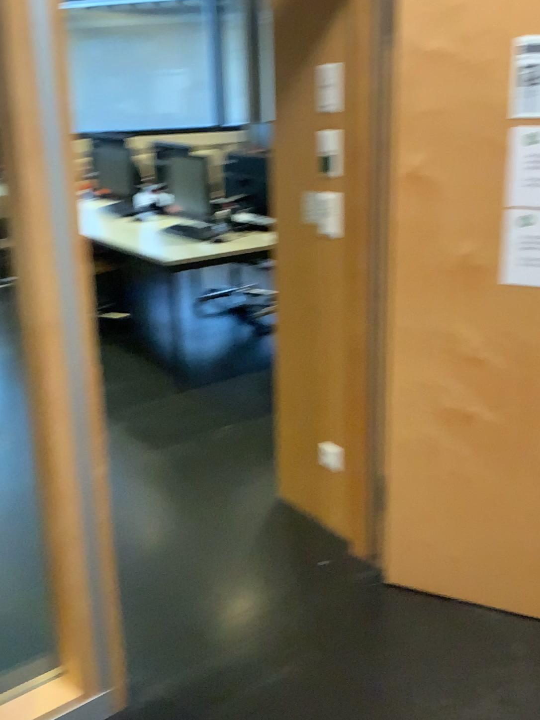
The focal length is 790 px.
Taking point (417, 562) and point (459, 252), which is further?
point (417, 562)

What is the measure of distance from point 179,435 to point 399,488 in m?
1.51

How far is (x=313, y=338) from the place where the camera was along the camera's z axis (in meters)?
2.75

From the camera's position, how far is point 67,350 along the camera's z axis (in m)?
1.85

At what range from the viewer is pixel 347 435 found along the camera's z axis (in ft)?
8.80

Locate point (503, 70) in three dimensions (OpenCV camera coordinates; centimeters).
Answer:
(61, -75, 199)

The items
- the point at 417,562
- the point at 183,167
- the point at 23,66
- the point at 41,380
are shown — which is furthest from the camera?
the point at 183,167

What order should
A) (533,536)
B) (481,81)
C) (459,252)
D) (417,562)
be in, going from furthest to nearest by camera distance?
(417,562)
(533,536)
(459,252)
(481,81)

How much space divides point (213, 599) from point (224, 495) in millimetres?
673

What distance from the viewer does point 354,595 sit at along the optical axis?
259 centimetres

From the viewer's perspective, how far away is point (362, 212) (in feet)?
7.69

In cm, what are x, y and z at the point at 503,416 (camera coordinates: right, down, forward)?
(68, 17, 230)

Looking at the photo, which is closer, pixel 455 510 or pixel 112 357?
pixel 455 510

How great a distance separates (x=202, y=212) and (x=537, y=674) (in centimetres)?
310

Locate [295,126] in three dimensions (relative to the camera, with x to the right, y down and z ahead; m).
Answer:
(0.08, -0.77, 2.56)

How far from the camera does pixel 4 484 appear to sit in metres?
3.28

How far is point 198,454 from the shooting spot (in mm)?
3591

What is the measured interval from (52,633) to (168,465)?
1439mm

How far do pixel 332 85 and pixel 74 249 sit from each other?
1.03 meters

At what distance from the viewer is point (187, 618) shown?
8.24 feet

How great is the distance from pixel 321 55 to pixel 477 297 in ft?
2.94

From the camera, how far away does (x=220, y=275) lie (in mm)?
4590

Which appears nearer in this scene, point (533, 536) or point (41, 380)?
point (41, 380)
